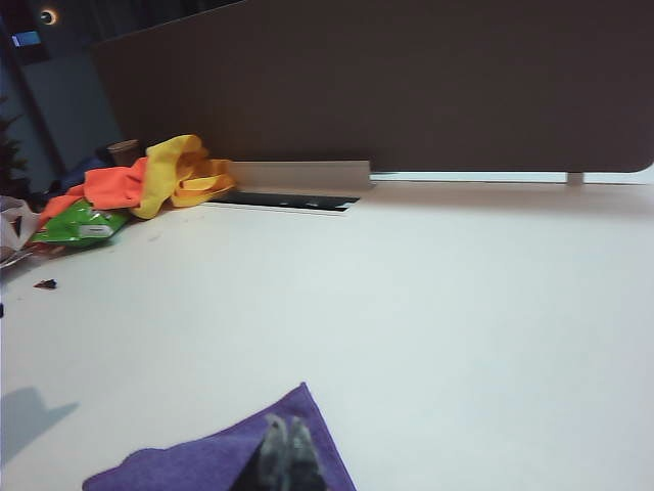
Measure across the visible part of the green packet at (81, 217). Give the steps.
Physical size ≈ 9.4 cm
Edges: (78, 247), (84, 200)
Size in pixels = √((84 - 78)² + (247 - 200)²) = 47 px
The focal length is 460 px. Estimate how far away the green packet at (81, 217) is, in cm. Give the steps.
Distance from the camera = focal length · physical size / size in pixels = 460 · 9.4 / 47 = 92.0 cm
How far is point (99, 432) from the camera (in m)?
0.417
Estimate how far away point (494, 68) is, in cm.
64.8
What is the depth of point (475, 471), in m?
0.312
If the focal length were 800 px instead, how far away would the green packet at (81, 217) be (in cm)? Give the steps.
Distance from the camera = focal length · physical size / size in pixels = 800 · 9.4 / 47 = 160.0 cm
